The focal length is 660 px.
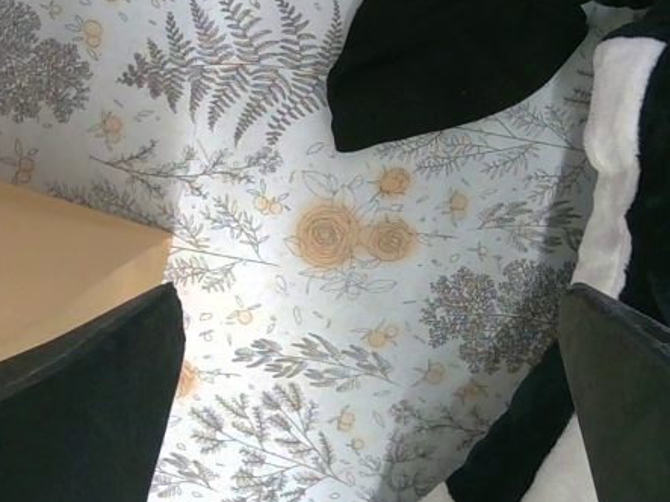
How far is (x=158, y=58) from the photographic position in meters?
0.412

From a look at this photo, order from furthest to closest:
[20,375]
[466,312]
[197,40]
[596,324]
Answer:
[466,312]
[197,40]
[596,324]
[20,375]

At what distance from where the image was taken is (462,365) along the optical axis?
0.449m

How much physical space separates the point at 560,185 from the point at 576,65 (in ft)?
0.257

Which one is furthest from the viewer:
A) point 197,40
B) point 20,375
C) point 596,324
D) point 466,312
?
point 466,312

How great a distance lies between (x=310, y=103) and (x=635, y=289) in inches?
8.82

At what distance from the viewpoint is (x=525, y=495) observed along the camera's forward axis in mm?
339

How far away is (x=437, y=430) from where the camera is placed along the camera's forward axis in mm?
458

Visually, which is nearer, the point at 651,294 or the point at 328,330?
the point at 651,294

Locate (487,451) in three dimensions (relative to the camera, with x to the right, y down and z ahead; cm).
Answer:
(8.8, 11.5, 37.6)

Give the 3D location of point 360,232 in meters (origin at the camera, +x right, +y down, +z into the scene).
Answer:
(0.018, -0.013, 0.432)

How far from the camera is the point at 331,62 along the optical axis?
16.25 inches

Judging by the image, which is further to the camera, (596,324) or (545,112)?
(545,112)

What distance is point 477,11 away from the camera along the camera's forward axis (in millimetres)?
385

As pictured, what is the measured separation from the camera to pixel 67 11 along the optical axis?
407mm

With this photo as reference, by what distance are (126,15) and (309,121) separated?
0.131 m

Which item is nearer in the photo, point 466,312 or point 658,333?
point 658,333

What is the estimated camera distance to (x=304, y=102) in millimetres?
417

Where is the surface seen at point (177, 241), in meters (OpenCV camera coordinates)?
(-0.102, -0.007, 0.434)

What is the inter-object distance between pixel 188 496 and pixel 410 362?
0.592 feet

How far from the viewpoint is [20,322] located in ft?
0.748

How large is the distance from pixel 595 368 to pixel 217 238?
1.103 ft

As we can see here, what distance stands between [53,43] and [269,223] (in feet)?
0.573
